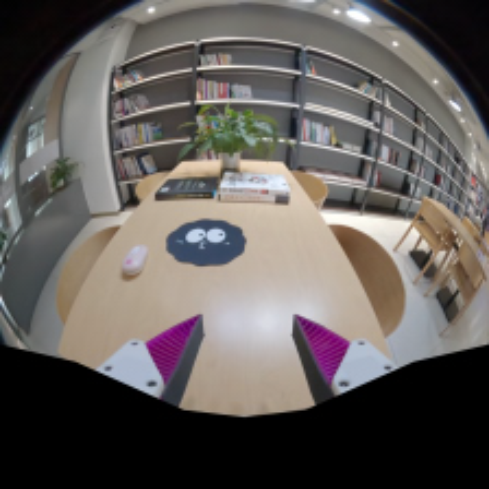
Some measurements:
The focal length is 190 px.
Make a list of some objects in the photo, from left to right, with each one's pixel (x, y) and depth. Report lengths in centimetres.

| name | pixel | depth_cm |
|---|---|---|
| white computer mouse | [134, 260] | 39.0 |
| wooden chair | [149, 184] | 103.3 |
| black book | [199, 186] | 73.7 |
| black mouse pad | [208, 243] | 49.9 |
| white book | [225, 197] | 69.7 |
| white book | [232, 182] | 72.7 |
| white book | [245, 90] | 156.4 |
| wooden table | [247, 359] | 27.1 |
| wooden chair | [313, 186] | 106.1 |
| wooden chair | [376, 269] | 53.5 |

